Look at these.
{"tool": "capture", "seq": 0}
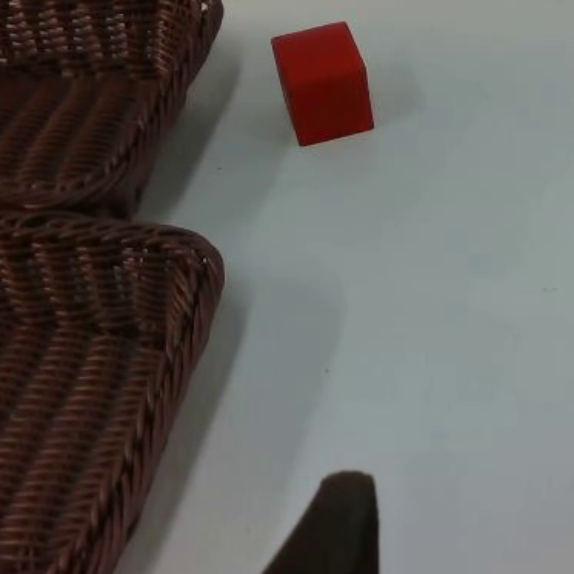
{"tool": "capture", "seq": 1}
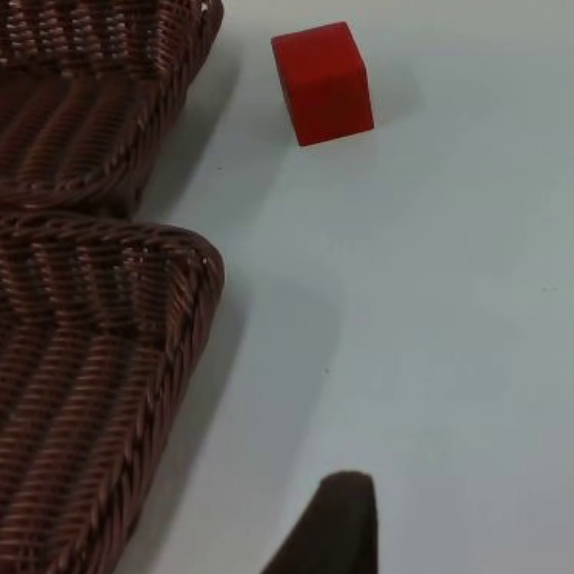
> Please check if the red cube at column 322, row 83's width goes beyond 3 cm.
yes
